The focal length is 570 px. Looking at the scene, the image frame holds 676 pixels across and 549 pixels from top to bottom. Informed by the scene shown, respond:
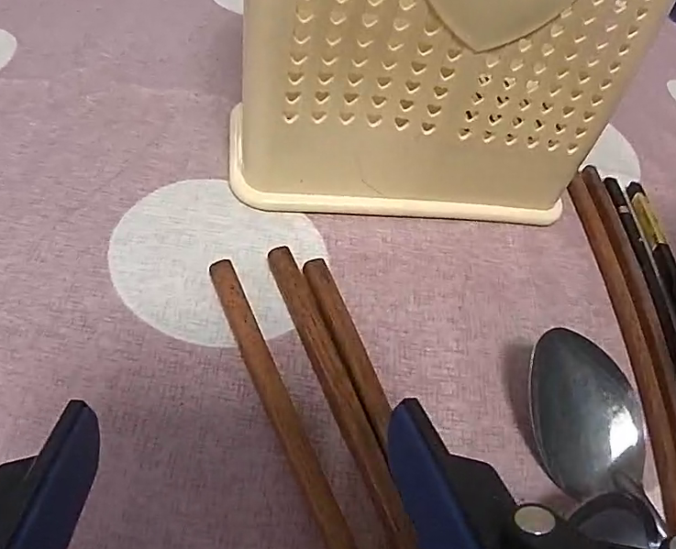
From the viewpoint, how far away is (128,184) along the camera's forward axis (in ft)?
0.62

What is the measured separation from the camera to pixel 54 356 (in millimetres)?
144

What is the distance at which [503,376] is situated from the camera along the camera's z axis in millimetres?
169

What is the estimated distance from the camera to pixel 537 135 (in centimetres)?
18.3

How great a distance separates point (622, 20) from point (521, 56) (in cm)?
3.7

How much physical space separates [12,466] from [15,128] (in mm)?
168

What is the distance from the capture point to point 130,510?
0.405 feet

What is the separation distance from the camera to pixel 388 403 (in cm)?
15.3

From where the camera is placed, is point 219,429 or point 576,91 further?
point 576,91

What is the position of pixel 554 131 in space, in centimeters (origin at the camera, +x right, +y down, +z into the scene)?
(7.7, -4.8, 18.2)

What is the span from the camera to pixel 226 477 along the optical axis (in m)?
0.13

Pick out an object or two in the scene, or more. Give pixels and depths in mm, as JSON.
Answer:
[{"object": "cream plastic utensil holder", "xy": [462, 19], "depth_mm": 143}, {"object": "steel spoon", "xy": [586, 413], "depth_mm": 142}]

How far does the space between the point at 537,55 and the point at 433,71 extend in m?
0.03

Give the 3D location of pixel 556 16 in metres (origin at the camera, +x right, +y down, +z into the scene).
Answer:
(0.066, -0.073, 0.143)

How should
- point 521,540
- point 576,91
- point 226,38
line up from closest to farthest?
point 521,540
point 576,91
point 226,38

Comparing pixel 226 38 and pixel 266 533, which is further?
pixel 226 38

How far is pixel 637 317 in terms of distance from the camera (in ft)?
0.62

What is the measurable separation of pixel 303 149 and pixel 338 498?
10.6 cm
